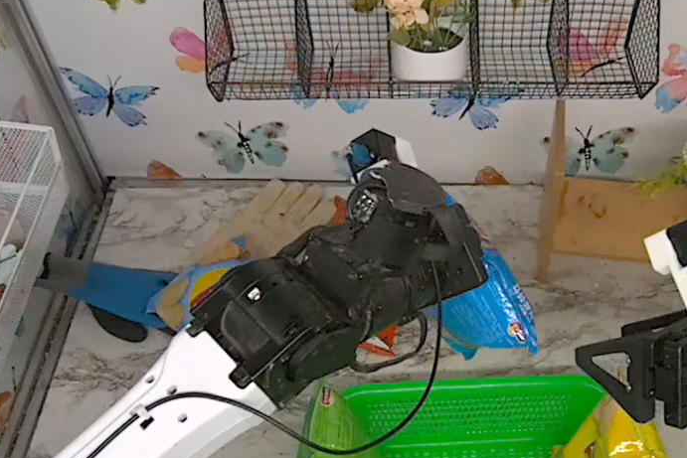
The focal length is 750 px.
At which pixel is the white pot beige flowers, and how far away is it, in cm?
(423, 48), 93.3 cm
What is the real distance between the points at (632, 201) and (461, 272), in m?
0.591
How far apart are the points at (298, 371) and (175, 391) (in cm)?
7.1
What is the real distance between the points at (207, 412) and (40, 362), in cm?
77.4
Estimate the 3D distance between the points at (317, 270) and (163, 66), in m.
0.740
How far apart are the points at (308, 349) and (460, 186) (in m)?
0.816
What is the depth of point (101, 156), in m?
1.229
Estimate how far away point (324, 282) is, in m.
0.487
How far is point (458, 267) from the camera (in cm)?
57.9
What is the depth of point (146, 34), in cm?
105.4
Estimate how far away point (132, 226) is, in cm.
118.5
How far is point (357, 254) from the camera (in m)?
0.487
